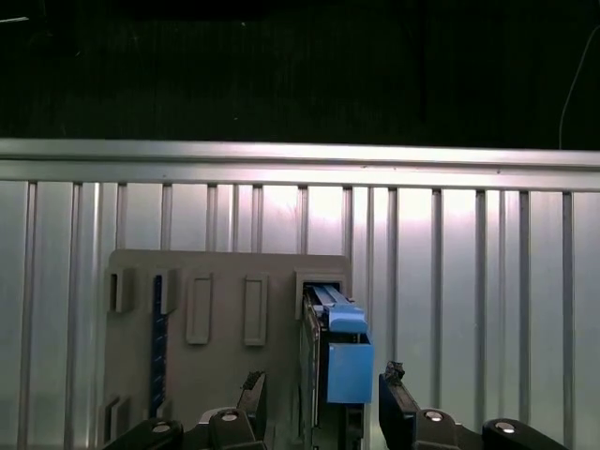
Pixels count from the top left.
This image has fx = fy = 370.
Let me know the depth of pixel x=113, y=20. Give it in centimetres. Digits only. -> 111.9
Is pixel x=78, y=15 further back in the scene than the disk near x=337, y=360? -> yes
Pixel x=559, y=96 is how far from the camera in centimetres? Digits only. -> 114.7
how far away is pixel x=298, y=73 from the camera in this shot
Give it in centimetres. Digits only. -> 112.3
From this vantage point, how far off is pixel x=73, y=38 in centimetres? Digits only. -> 111.7
Find the distance between pixel x=374, y=110 and the camera. Give it in centimetres. Digits only. -> 111.9
Give me the depth of pixel x=80, y=82. Give it in centimetres. Digits only. -> 111.6
